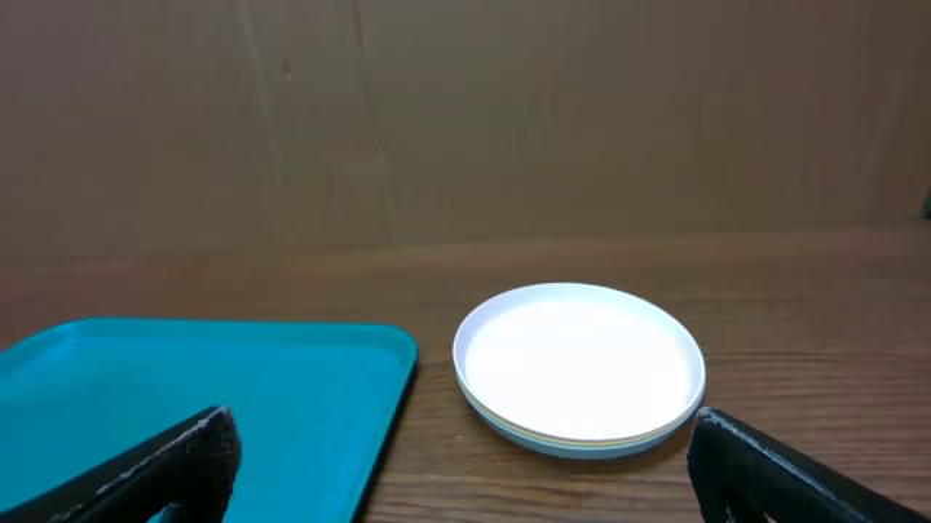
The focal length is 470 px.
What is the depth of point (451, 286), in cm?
53.2
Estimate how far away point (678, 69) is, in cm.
52.4
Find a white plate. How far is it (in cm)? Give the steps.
Pixel: (579, 363)
Edges: (456, 366), (703, 366)
Size in the image = 703 - 456 = 247 px
Real size ≈ 18.1 cm
Depth = focal length · real size / size in the image = 470 · 18.1 / 247 = 34.4 cm
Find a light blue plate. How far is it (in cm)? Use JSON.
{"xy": [105, 378], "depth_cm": 42.9}
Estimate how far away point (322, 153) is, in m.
0.61
